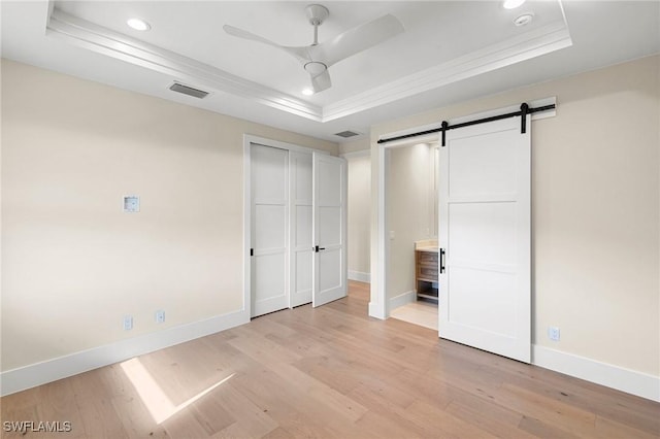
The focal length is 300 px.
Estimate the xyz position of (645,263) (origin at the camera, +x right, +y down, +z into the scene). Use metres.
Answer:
(2.46, 0.34, 2.38)

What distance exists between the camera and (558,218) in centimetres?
276

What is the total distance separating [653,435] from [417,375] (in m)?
1.49

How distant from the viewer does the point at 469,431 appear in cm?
199

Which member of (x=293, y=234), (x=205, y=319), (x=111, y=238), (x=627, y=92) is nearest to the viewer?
(x=627, y=92)

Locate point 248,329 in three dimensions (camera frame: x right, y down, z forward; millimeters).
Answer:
(-1016, 1362, 3775)

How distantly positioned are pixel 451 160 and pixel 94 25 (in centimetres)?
340

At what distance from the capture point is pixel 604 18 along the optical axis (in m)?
1.95

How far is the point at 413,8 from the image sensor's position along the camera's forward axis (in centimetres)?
209

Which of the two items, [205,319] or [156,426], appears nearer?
[156,426]

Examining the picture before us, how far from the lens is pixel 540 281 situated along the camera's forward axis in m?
2.85

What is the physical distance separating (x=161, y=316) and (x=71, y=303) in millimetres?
794

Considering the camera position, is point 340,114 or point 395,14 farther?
point 340,114

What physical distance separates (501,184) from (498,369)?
1745mm

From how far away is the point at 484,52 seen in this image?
103 inches

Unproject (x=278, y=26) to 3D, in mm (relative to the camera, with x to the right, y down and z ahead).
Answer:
(-382, -1446, 2277)

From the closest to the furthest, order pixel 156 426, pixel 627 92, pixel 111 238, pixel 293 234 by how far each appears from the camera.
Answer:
pixel 156 426
pixel 627 92
pixel 111 238
pixel 293 234

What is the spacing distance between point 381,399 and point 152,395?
180 cm

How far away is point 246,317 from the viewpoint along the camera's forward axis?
3979mm

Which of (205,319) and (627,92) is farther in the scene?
(205,319)

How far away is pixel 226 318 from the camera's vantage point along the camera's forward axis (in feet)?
12.4

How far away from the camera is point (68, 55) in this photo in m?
2.37

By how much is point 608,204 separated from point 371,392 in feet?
8.14
